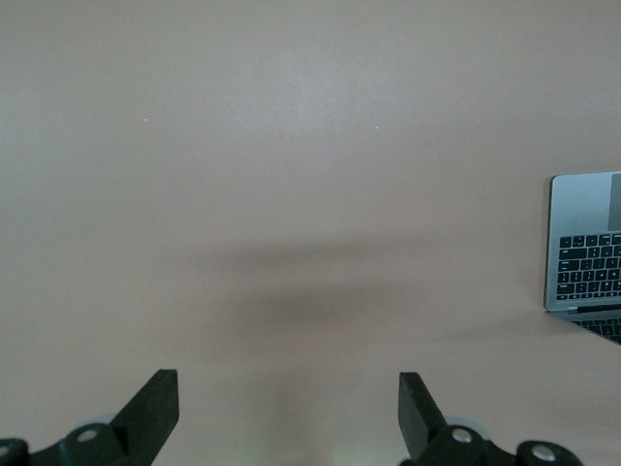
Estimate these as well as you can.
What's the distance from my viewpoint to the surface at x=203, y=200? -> 55.1 cm
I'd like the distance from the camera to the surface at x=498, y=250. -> 56.5 cm
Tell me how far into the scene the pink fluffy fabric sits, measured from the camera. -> not in this picture
